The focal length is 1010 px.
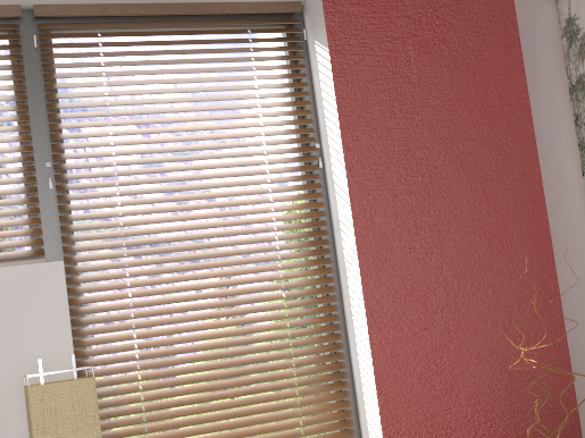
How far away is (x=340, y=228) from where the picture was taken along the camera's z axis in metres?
3.68

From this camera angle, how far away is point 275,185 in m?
3.74

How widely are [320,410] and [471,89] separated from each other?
1321 millimetres

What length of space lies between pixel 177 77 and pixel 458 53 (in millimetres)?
1049

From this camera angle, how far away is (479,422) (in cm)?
359

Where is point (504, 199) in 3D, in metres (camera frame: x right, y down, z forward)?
(0.80, -0.07, 3.75)

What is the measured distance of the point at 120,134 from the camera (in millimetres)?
3523

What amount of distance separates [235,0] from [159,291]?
42.8 inches

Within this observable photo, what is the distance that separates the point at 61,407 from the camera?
2791 millimetres

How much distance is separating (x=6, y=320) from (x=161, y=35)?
3.81 feet

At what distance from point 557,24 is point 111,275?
182cm

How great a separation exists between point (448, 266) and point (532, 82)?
801 millimetres

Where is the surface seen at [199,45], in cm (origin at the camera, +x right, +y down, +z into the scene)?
(-34, -63, 372)

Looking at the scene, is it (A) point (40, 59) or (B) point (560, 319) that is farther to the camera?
(B) point (560, 319)

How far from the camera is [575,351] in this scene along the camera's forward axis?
3.70m

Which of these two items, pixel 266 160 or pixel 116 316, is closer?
pixel 116 316

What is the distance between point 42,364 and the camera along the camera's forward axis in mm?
3082

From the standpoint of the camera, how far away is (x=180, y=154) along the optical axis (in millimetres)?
3647

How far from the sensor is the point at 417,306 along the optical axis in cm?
358

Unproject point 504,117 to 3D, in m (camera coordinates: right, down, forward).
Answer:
(0.81, -0.39, 3.80)
